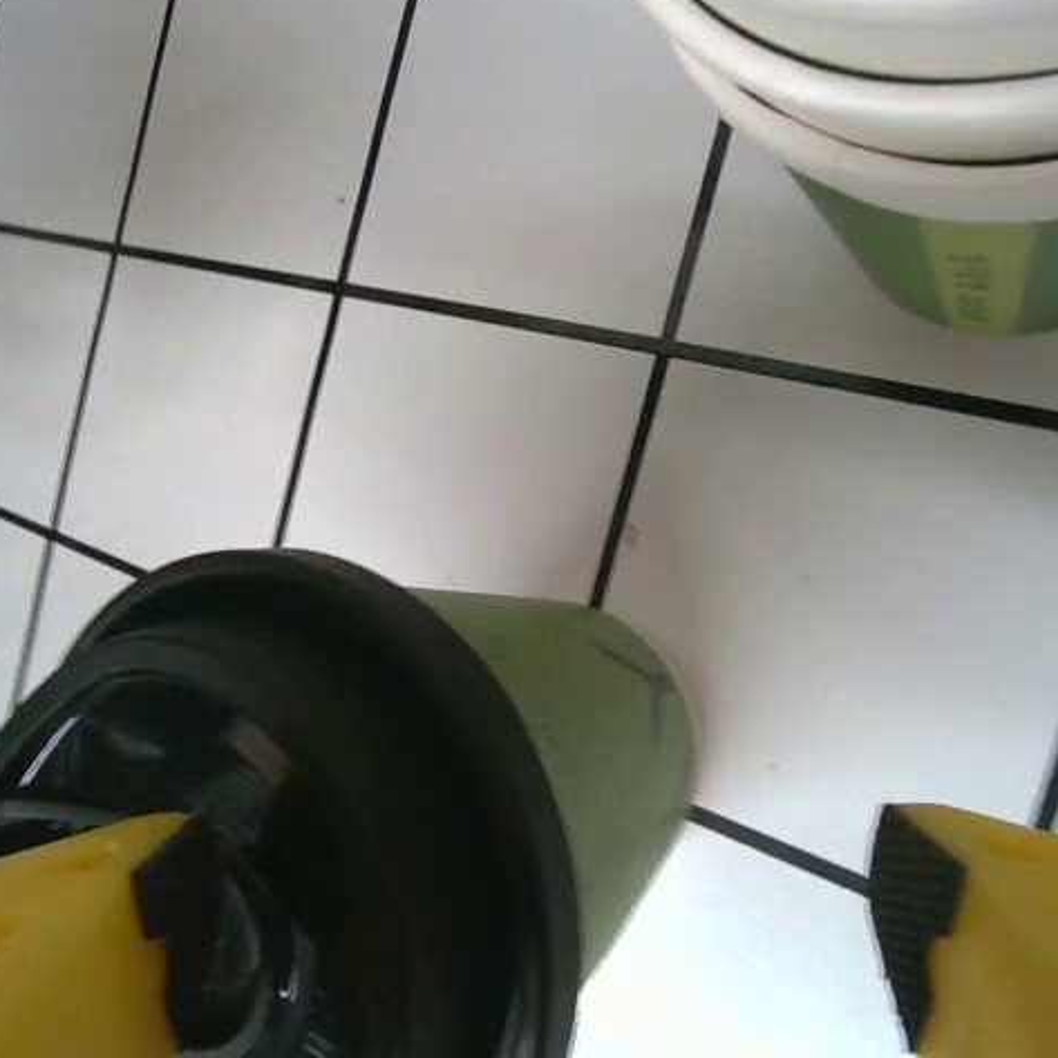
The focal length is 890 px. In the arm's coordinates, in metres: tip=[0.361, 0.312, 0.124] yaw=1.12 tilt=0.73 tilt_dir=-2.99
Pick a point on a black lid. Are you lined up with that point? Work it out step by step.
Black lid: at (401, 833)
Spot straight below the gripper: (770, 739)
Offset right in the image ≈ -0.012 m
Offset up in the image ≈ 0.003 m
Image right, in the arm's axes = (cos(yaw), sin(yaw)) = (cos(1.12), sin(1.12)) = (0.436, 0.900)
Image up, in the arm's axes = (-sin(yaw), cos(yaw)) = (-0.900, 0.436)
Move = offset right * image right + offset up * image up = -0.012 * (0.436, 0.900) + 0.003 * (-0.900, 0.436) = (-0.008, -0.009) m
New position = tip + move = (0.361, 0.312) + (-0.008, -0.009) = (0.353, 0.303) m
Distance to move = sqrt((-0.008)^2 + (-0.009)^2) = 0.012 m
Lined up (within 0.02 m)? 0.012 < 0.02, so yes
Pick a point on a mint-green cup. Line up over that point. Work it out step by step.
Mint-green cup: at (1056, 274)
Spot straight below the gripper: (770, 739)
Offset right in the image ≈ 0.056 m
Offset up in the image ≈ 0.070 m
Image right, in the arm's axes = (cos(yaw), sin(yaw)) = (cos(1.12), sin(1.12)) = (0.436, 0.900)
Image up, in the arm's axes = (-sin(yaw), cos(yaw)) = (-0.900, 0.436)
Move = offset right * image right + offset up * image up = 0.056 * (0.436, 0.900) + 0.070 * (-0.900, 0.436) = (-0.039, 0.081) m
New position = tip + move = (0.361, 0.312) + (-0.039, 0.081) = (0.322, 0.393) m
Distance to move = sqrt((-0.039)^2 + 0.081^2) = 0.090 m
Lined up to begin with (within 0.02 m)? 0.090 >= 0.02, so no
